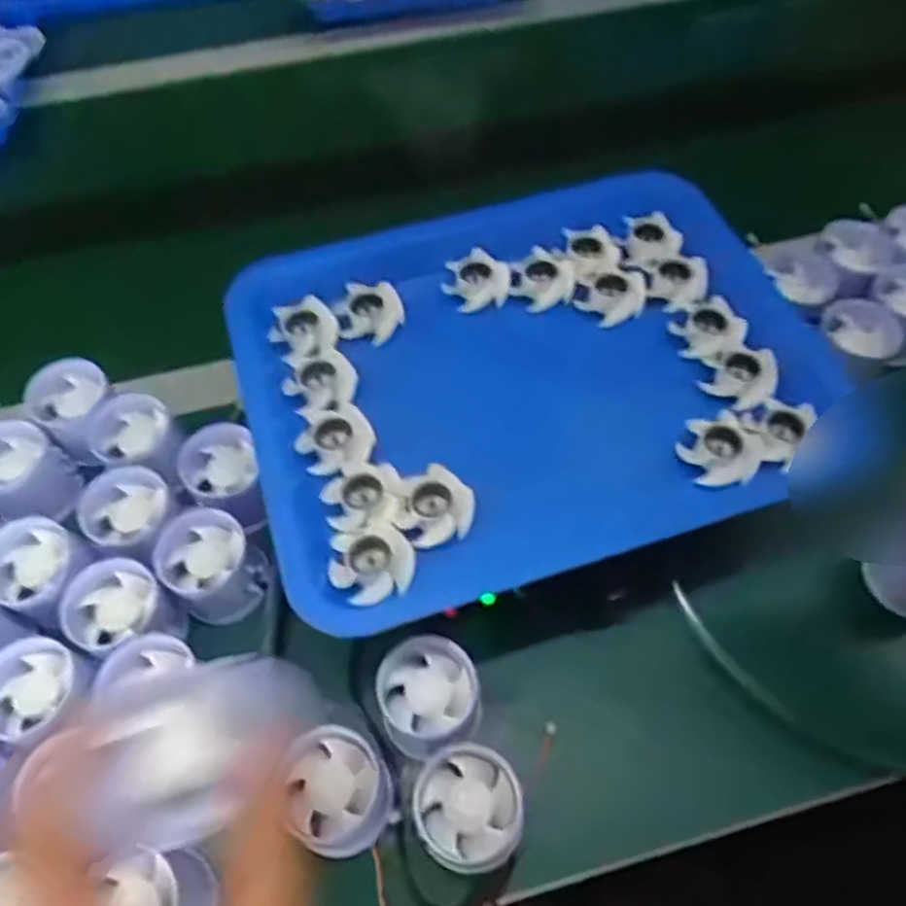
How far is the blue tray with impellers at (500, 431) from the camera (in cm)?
45.5
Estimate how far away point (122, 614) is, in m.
0.397
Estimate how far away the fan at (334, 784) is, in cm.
37.5
